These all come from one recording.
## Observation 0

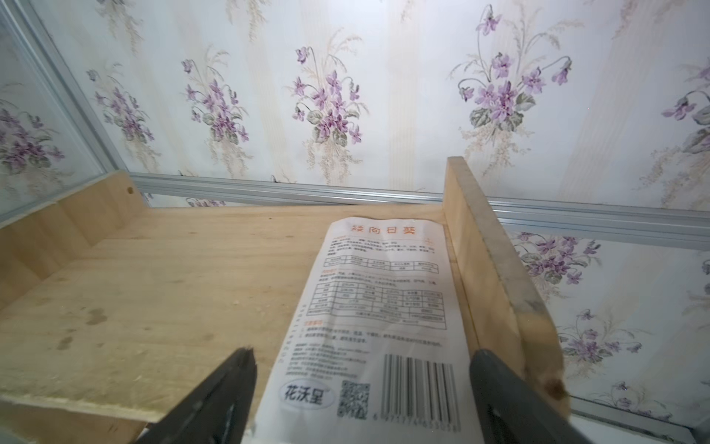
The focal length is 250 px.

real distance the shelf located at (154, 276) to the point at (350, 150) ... 294 mm
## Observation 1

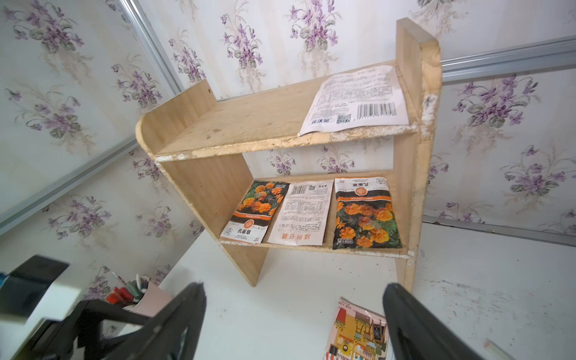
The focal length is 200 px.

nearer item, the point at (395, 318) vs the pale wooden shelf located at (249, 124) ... the point at (395, 318)
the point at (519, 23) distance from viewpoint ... 330 mm
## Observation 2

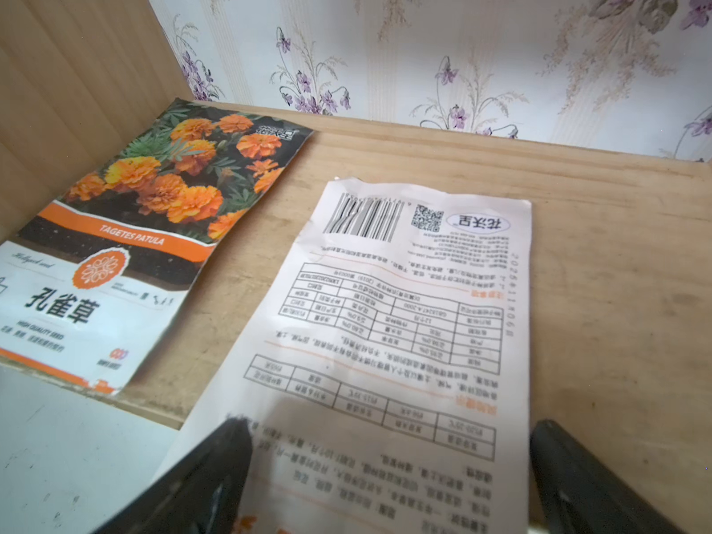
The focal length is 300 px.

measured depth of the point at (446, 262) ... 135 mm
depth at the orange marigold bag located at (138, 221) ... 171 mm
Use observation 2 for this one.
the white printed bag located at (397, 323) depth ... 121 mm
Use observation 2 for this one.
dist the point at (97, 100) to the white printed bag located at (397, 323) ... 213 mm
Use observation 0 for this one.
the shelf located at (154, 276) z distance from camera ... 218 mm
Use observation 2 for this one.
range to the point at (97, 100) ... 190 mm
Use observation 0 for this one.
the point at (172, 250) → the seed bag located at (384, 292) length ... 214 mm
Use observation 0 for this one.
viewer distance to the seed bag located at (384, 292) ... 178 mm
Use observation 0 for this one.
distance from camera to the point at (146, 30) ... 392 mm
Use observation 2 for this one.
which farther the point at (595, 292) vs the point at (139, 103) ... the point at (139, 103)
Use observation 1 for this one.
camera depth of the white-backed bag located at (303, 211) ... 436 mm
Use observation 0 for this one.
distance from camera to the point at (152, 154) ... 531 mm
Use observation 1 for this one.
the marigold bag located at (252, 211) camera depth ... 482 mm
